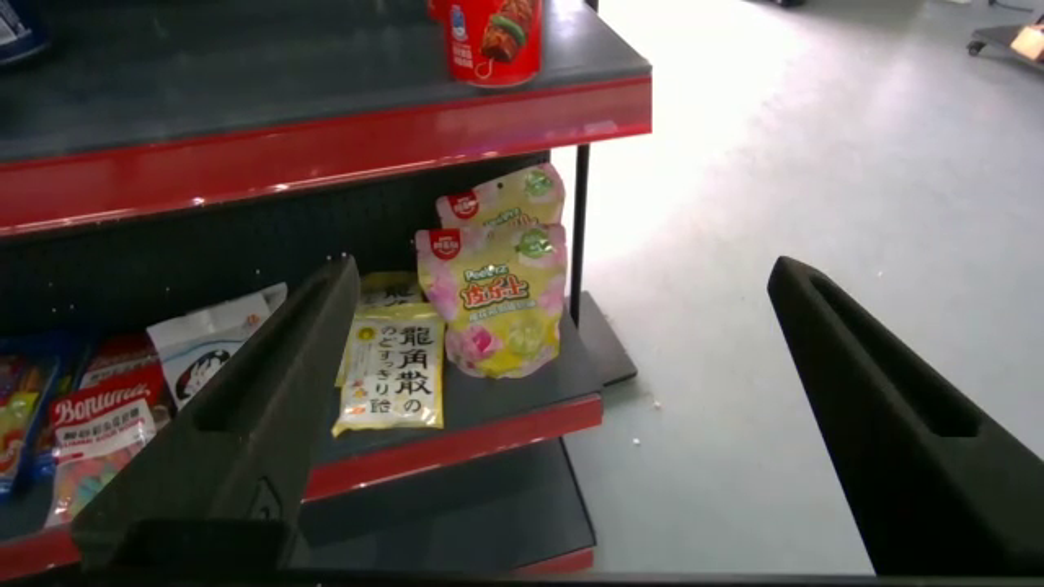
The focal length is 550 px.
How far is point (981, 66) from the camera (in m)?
2.61
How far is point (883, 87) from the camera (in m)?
2.48
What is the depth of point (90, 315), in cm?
76.4
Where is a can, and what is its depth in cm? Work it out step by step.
Position in the image: (495, 26)
Edge pixels: (447, 44), (540, 44)
Span in pixels = 540 - 447 = 93 px
Physical span ~ 6.1 cm
Distance from the camera = focal length * physical span / span in pixels = 550 * 6.1 / 93 = 36.1 cm
